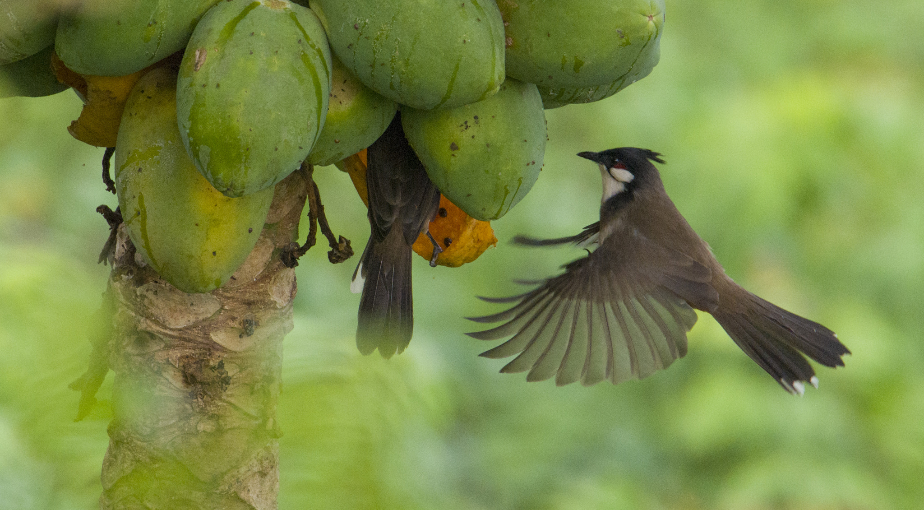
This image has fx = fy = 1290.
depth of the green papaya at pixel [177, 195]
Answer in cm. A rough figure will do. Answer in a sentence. The green papaya at pixel [177, 195] sits 76 centimetres from the camera.
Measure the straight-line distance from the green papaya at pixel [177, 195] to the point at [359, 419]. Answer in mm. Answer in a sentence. The straight-line distance between the green papaya at pixel [177, 195] and the point at [359, 419] is 172 millimetres.
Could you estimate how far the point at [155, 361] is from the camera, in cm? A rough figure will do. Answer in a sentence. Measured from the camera, the point at [155, 361] is 79 centimetres away.
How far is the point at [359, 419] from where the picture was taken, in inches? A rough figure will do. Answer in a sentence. From where the picture was taken, the point at [359, 419] is about 31 inches away.
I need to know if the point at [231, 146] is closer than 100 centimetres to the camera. yes
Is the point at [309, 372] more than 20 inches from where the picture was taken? yes
